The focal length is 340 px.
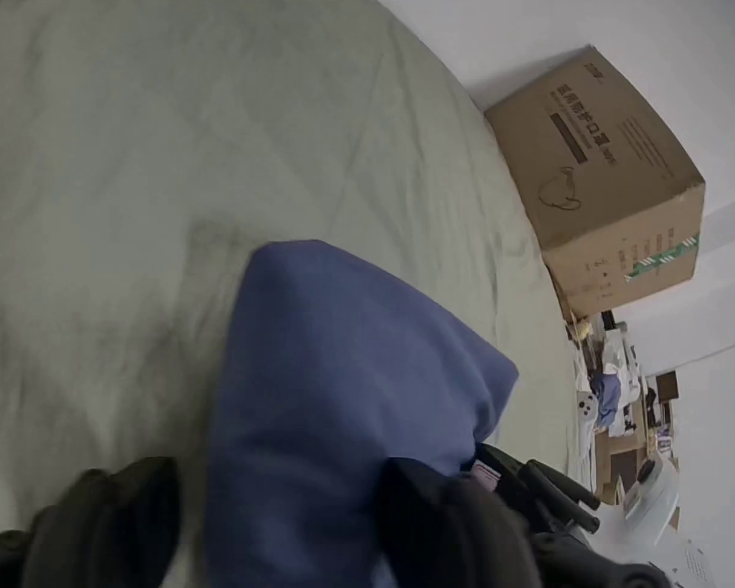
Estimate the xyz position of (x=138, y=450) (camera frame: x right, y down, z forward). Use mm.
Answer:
(-70, 50, 83)

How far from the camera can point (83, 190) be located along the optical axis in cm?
9.2

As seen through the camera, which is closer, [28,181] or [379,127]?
[28,181]

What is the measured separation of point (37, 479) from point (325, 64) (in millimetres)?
349

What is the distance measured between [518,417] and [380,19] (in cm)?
74.3

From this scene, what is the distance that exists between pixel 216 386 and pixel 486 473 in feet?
0.56

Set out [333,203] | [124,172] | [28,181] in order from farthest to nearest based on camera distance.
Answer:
1. [333,203]
2. [124,172]
3. [28,181]

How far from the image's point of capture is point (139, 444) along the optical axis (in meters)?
0.08

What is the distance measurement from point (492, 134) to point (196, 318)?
1.08 metres

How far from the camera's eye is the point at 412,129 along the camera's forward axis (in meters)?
0.36

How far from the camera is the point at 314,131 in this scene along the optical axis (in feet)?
0.71

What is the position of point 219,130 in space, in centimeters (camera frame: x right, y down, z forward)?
(-7.1, -8.6, 15.2)

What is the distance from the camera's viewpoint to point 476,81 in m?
1.00

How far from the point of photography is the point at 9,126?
70 millimetres

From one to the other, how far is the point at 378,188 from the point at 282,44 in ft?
0.49

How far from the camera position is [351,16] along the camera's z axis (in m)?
0.43

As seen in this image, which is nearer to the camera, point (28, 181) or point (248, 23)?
point (28, 181)

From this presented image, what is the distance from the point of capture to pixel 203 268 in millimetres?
123

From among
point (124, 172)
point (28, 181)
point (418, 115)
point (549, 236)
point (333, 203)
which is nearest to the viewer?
point (28, 181)

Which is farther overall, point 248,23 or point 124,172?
point 248,23

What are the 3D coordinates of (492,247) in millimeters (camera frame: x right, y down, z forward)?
(161, -60, 426)

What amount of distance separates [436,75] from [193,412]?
0.81 metres

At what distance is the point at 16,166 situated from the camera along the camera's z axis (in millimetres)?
72
